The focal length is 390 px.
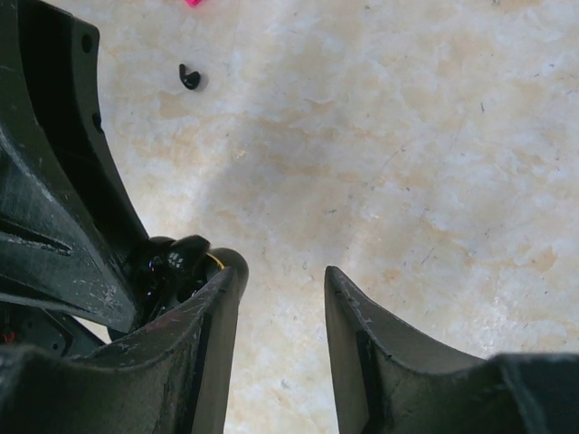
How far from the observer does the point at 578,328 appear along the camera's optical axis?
281 mm

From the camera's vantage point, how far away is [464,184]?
30.7 cm

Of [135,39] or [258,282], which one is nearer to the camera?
[258,282]

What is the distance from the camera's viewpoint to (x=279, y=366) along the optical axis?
34.3 cm

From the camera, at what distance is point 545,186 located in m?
0.291

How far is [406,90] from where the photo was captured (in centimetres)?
32.2

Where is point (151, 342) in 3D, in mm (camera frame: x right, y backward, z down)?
(-28, -78, 25)

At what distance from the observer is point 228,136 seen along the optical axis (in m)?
0.366

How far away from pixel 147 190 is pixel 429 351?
14.20 inches

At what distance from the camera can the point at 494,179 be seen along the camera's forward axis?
30.1 centimetres

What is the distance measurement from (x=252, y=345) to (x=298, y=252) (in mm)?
94

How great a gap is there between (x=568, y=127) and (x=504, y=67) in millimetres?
66

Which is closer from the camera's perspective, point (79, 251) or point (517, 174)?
point (79, 251)

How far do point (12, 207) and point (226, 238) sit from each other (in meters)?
0.230

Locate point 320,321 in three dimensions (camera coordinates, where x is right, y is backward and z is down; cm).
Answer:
(2.7, -33.5, 9.0)

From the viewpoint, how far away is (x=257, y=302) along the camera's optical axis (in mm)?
352

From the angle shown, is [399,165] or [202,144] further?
[202,144]

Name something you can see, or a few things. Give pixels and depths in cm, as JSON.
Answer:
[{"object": "case", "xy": [175, 262], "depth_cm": 14.9}]
